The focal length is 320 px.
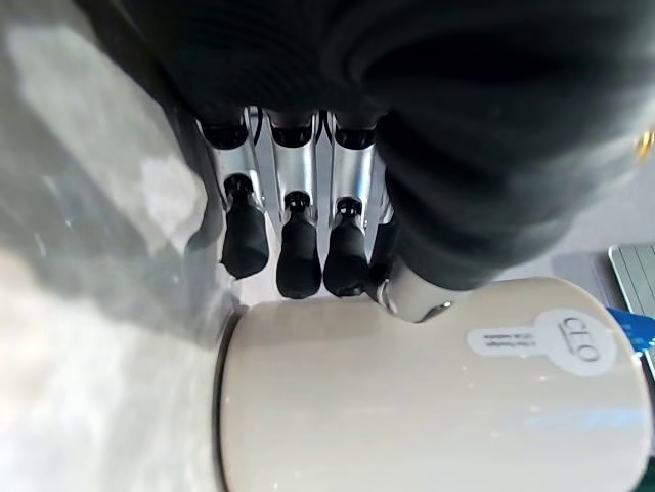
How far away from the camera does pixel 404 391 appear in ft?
0.405

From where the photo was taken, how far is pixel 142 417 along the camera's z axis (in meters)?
0.086

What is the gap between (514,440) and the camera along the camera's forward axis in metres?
0.119

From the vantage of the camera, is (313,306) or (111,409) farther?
(313,306)

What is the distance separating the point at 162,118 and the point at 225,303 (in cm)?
8.0

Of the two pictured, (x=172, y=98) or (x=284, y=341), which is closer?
(x=172, y=98)

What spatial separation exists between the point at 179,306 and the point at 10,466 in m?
0.058

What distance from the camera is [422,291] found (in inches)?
3.85

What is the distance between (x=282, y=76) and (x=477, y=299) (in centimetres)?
11.0

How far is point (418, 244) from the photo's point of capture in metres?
0.079

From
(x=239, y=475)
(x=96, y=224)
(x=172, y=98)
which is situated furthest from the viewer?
(x=239, y=475)

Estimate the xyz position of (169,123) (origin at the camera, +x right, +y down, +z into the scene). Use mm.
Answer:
(-50, -44, 97)

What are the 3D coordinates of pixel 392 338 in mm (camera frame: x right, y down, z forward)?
(24, 30, 131)

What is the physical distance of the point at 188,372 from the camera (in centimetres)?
11.1

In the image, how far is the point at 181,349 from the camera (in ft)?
0.349

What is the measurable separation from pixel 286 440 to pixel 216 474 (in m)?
0.039

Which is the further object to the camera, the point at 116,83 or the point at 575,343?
the point at 575,343

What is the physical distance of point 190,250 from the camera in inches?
4.40

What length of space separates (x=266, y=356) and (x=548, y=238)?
0.360ft

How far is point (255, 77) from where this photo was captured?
2.72 inches

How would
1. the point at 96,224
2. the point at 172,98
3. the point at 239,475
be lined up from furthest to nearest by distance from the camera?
the point at 239,475 > the point at 172,98 > the point at 96,224

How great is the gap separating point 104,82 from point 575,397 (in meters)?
0.172

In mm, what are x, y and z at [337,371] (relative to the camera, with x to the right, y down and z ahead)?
(1, 42, 128)
